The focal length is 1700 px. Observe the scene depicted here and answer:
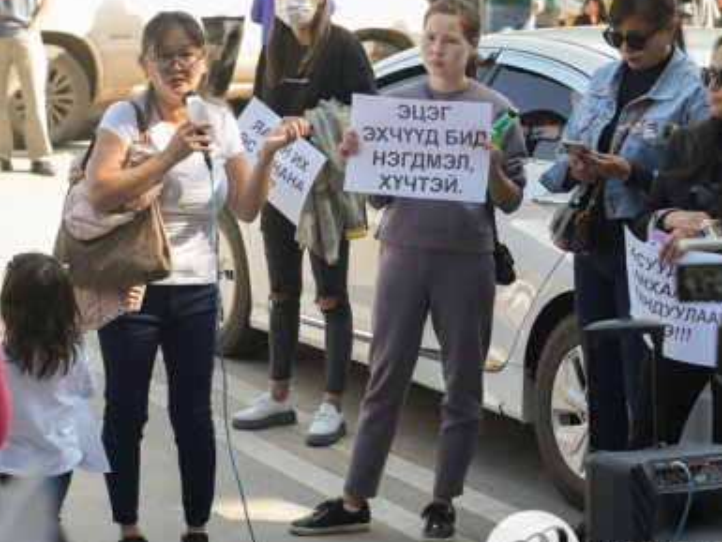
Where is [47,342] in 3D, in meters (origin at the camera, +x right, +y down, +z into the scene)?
(-0.92, 0.21, 4.95)

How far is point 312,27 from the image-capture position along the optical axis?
7.11m

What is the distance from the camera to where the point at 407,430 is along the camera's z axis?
7655 mm

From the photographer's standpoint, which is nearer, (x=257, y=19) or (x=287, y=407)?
(x=287, y=407)

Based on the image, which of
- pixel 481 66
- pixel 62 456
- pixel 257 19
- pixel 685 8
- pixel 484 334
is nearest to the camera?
pixel 62 456

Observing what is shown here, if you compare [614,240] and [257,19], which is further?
[257,19]

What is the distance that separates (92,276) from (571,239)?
1.67 metres

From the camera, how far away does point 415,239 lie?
5.99 meters

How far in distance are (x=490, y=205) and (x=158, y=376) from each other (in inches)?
117

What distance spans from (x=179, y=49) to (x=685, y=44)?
91.4 inches

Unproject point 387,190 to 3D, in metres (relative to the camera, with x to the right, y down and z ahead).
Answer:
(0.09, -0.29, 6.06)

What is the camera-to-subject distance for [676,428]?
217 inches

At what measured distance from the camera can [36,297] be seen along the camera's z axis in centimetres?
492

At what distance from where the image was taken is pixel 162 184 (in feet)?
17.9

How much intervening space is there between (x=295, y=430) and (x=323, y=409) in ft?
0.80

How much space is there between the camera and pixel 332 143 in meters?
6.98

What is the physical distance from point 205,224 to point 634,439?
155 cm

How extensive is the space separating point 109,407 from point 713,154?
2100mm

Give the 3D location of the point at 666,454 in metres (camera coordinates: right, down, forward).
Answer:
(0.80, 0.48, 4.48)

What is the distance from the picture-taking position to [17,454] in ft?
16.3

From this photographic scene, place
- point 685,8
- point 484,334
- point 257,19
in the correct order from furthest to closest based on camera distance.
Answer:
1. point 685,8
2. point 257,19
3. point 484,334

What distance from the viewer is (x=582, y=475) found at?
6316 mm

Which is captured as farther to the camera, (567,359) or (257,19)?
(257,19)
